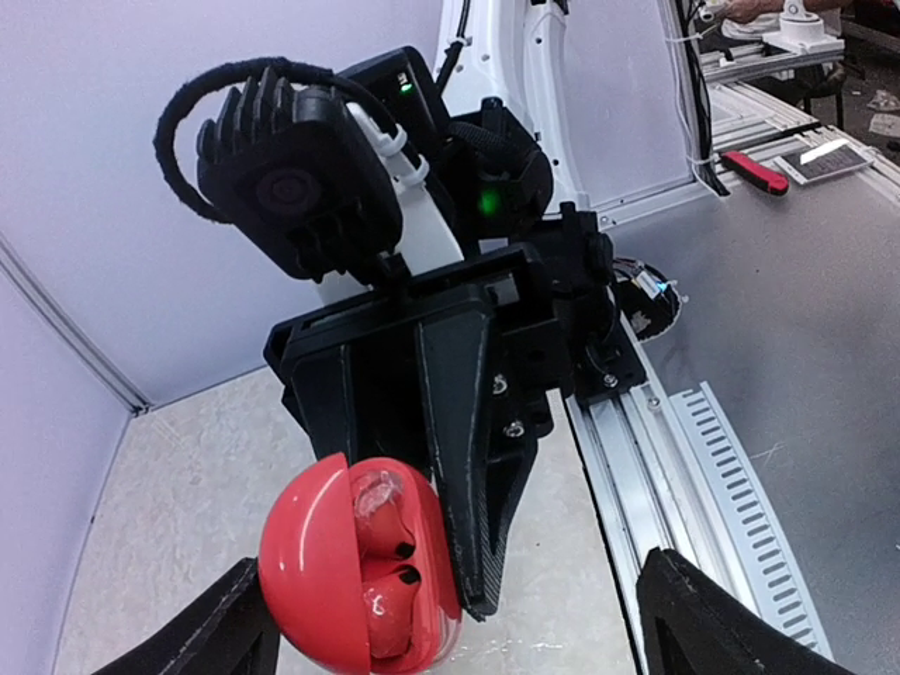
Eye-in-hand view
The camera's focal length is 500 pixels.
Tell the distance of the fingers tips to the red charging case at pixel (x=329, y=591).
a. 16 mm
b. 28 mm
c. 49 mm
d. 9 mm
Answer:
b
